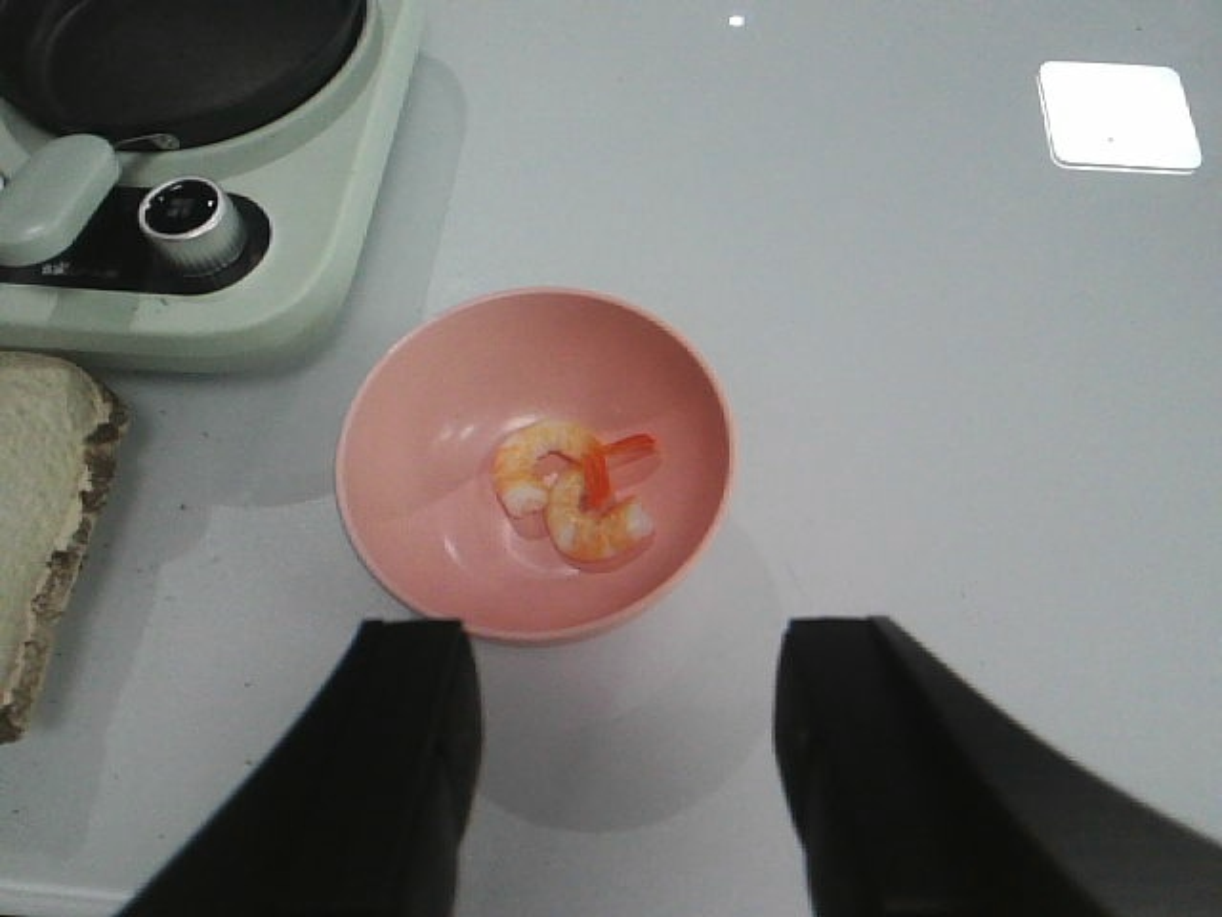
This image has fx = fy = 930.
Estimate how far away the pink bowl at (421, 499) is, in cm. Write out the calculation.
Actual size: about 13.4 cm
Edges: (358, 397), (712, 530)
Size in pixels = sqrt((712 - 358)^2 + (530 - 397)^2) = 378 px
Distance = focal length * actual size / size in pixels = 930 * 13.4 / 378 = 33.0 cm
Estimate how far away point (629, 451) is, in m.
0.37
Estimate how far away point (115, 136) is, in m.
0.38
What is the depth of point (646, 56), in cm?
50.2
